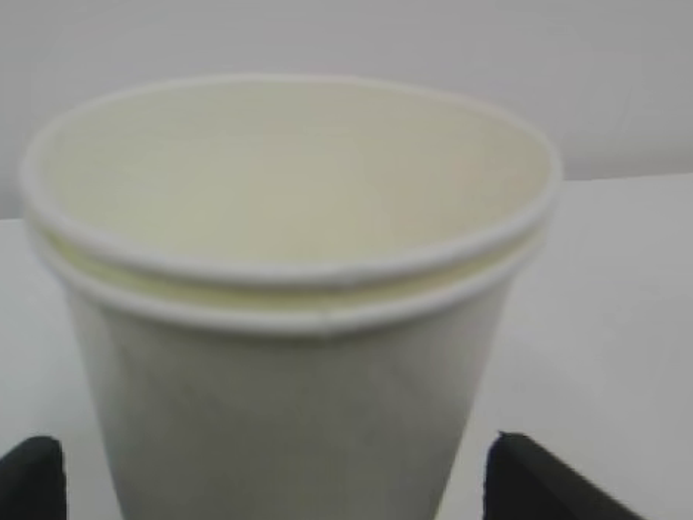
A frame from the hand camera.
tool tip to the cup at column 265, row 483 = 41 millimeters.
